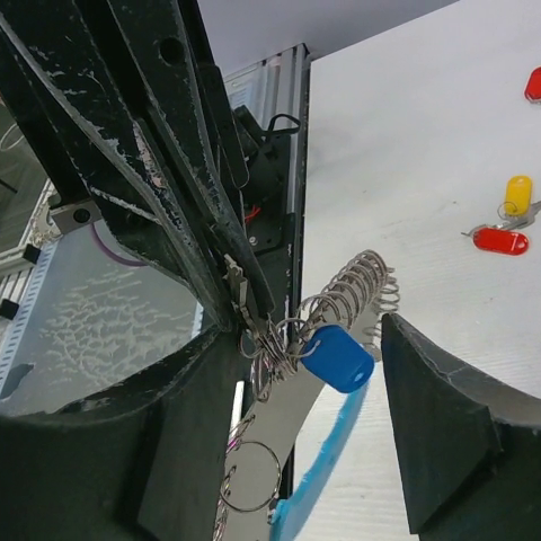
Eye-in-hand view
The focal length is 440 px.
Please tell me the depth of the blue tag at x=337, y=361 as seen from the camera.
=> 14.4 centimetres
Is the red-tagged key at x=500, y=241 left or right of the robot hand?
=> right
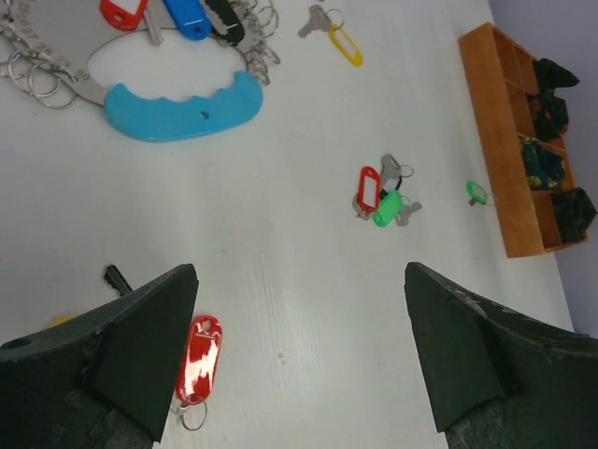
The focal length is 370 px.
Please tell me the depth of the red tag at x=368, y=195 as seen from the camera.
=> 33.6 centimetres
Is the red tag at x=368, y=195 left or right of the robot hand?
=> right
